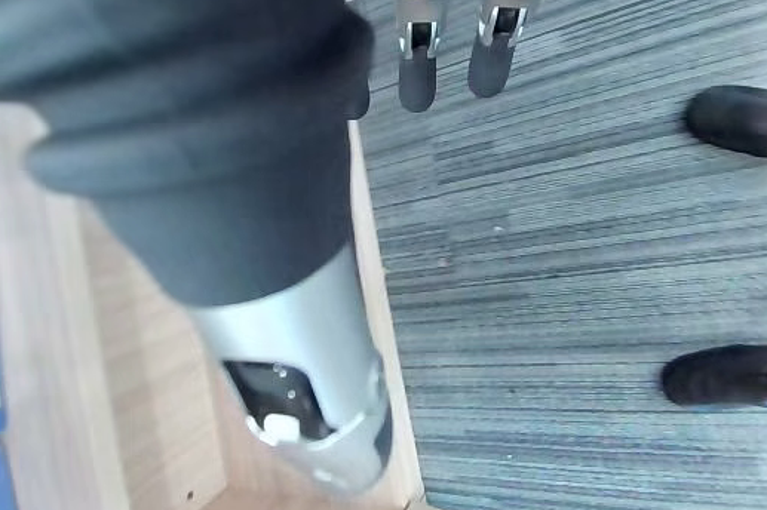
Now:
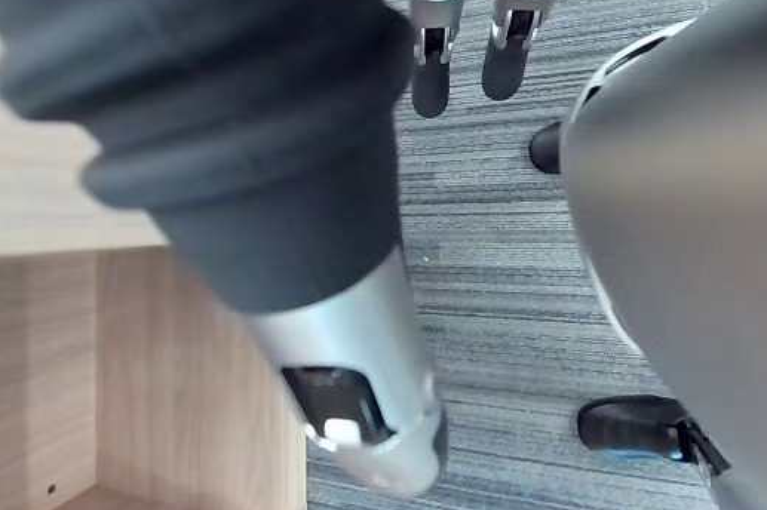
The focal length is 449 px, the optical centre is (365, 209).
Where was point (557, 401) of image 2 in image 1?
[661, 348]
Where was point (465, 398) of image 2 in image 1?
[561, 359]
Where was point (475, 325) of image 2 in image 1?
[560, 286]
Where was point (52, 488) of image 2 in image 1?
[190, 495]
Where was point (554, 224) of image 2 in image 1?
[630, 169]
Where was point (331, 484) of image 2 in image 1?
[442, 459]
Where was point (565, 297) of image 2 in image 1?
[654, 242]
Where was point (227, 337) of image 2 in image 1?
hidden
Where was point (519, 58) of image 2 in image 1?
moved
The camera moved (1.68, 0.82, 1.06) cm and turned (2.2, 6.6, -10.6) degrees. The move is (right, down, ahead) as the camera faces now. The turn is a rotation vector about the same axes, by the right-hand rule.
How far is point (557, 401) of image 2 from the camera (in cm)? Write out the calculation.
Same point in image 1: (661, 348)
Lens distortion: small
With the camera's turn undone = (661, 348) rotated by (-2.2, -6.6, 10.6) degrees = (566, 403)
Parallax in x = 566 - 557 = 9 px, too small to triangulate
Estimated depth: about 57.0 cm
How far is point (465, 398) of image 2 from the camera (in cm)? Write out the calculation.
Same point in image 1: (561, 359)
Lens distortion: small
With the camera's turn undone = (561, 359) rotated by (-2.2, -6.6, 10.6) degrees = (474, 400)
Parallax in x = 474 - 465 = 9 px, too small to triangulate
Estimated depth: about 60.8 cm
